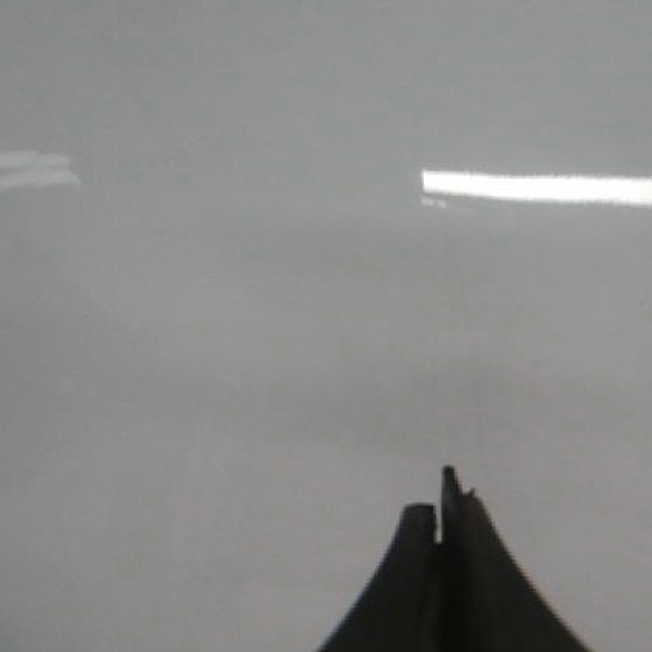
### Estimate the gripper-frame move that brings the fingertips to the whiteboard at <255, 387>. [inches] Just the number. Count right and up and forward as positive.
(-3.6, -3.0, 9.5)

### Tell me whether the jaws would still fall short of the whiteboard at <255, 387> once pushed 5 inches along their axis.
yes

